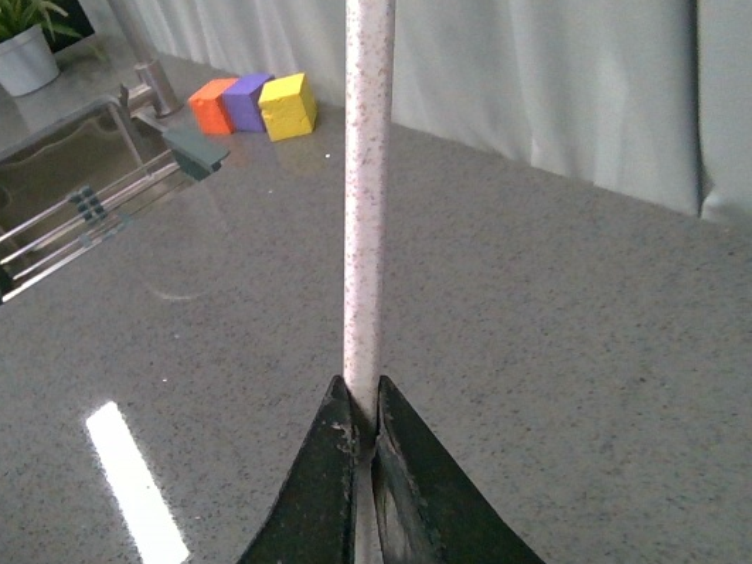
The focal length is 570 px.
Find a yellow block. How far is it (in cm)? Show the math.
Location: (288, 104)
Opposite edges: (280, 78), (296, 135)
Size in the image = √((296 − 280)² + (135 − 78)²) = 59 px
Actual size ≈ 8.1 cm
Distance from the camera = focal length × actual size / size in the image = 570 × 8.1 / 59 = 78.3 cm
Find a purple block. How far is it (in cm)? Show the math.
Location: (240, 97)
Opposite edges: (247, 75), (247, 131)
Size in the image = 131 − 75 = 56 px
Actual size ≈ 7.9 cm
Distance from the camera = focal length × actual size / size in the image = 570 × 7.9 / 56 = 80.4 cm
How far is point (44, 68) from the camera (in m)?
1.393
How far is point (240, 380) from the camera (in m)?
0.463
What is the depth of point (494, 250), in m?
0.484
